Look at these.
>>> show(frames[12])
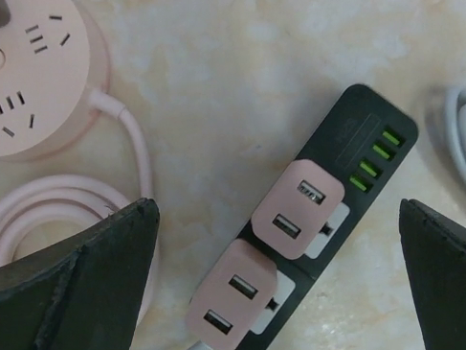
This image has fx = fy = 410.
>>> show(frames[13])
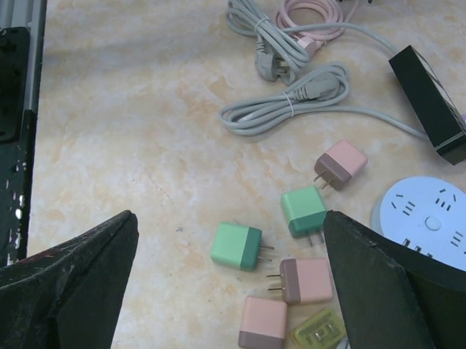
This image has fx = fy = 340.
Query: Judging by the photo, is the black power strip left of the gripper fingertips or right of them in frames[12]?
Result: right
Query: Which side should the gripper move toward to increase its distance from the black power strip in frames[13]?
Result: left
